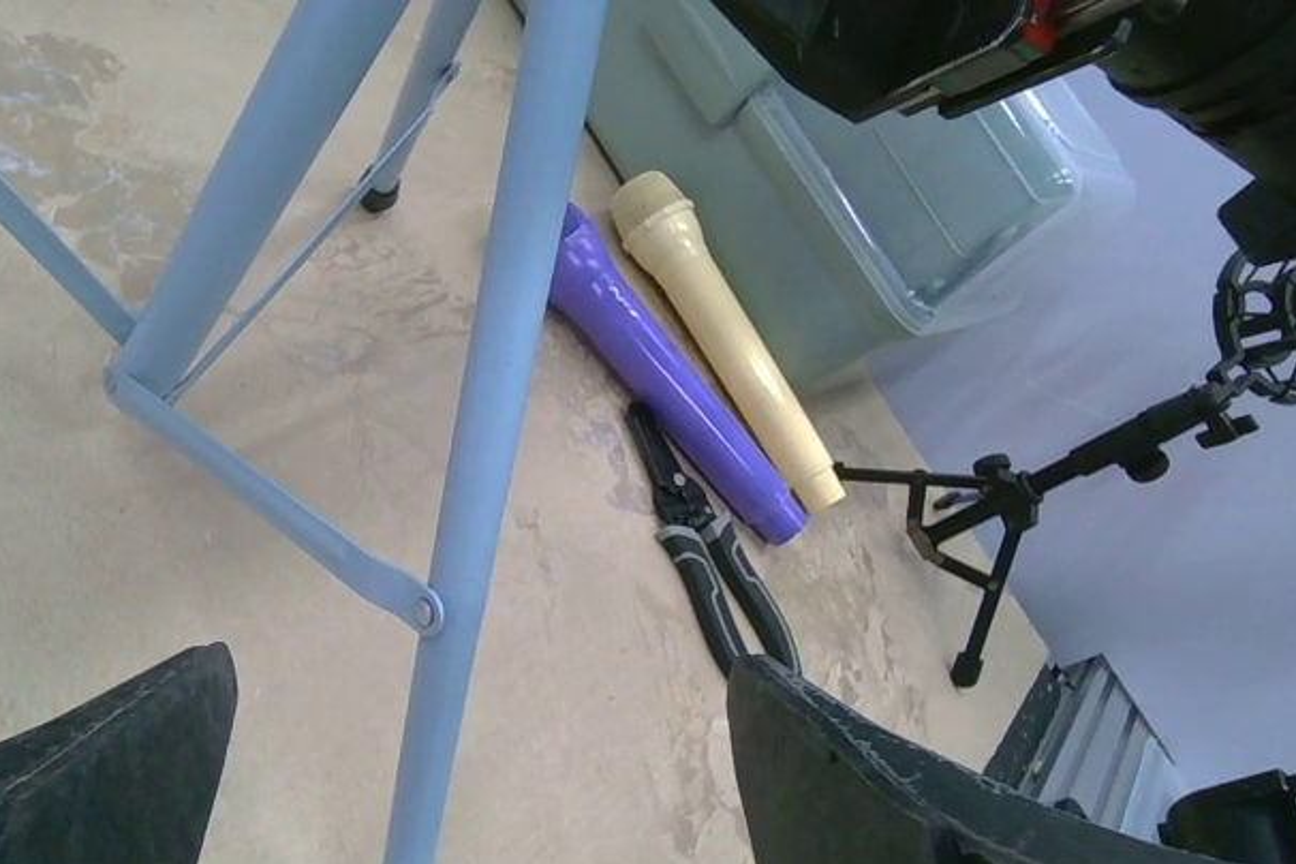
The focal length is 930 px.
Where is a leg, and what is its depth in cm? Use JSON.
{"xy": [497, 390], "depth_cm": 18.1}
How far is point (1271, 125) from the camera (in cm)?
21.4
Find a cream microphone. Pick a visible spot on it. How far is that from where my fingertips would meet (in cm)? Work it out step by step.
Where the fingertips would meet: pixel (479, 670), depth: about 14.8 cm
Cream microphone: pixel (655, 212), depth: about 55.6 cm
Forward = object depth - fingertip depth = 55.6 - 14.8 = 40.8 cm
Right of the fingertips: about 8.6 cm
Down from the fingertips: about -20.8 cm
Distance = sqrt(forward^2 + right^2 + down^2) = sqrt(40.8^2 + 8.6^2 + (-20.8)^2) = 46.6 cm
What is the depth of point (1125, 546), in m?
0.702
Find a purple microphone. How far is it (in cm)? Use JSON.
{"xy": [597, 300], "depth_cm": 48.9}
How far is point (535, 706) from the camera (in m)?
0.375
